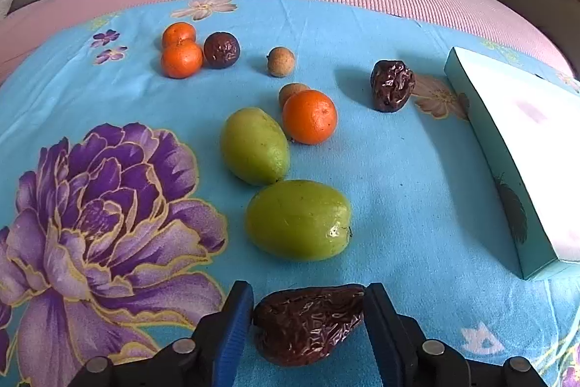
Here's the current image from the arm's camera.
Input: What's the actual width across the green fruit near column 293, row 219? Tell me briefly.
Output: About 0.048 m, judging by the image.
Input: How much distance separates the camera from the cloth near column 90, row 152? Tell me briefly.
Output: About 0.172 m from the camera.
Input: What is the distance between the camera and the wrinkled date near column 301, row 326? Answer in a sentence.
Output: Its depth is about 0.105 m.
